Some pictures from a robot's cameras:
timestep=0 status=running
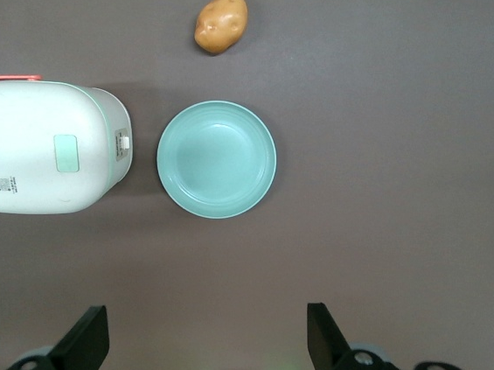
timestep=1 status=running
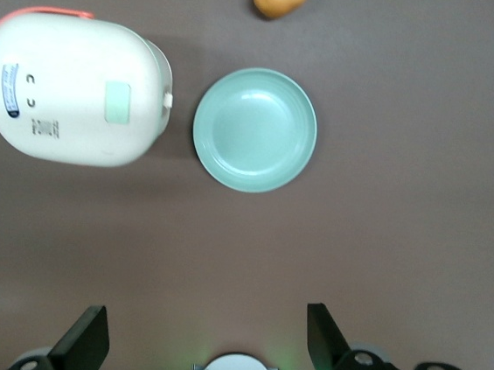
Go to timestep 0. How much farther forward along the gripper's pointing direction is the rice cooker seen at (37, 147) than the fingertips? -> Around 0.244m to go.
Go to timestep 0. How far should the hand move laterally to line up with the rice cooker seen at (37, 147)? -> It's 0.218m to the left.
